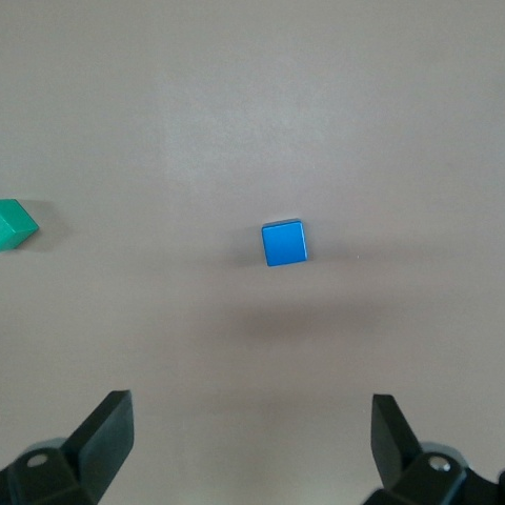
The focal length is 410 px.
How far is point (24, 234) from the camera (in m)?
0.521
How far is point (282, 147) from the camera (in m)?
0.521
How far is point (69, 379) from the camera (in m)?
0.578
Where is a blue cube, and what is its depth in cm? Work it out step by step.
Pixel: (283, 237)
Opposite edges: (280, 222), (288, 263)
Apparent span = √((288 − 280)² + (263 − 222)²) = 42 px
Actual span ≈ 5.0 cm
Depth = focal length × actual span / apparent span = 410 × 5.0 / 42 = 48.8 cm
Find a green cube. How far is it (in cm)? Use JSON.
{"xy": [0, 225], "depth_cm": 49.0}
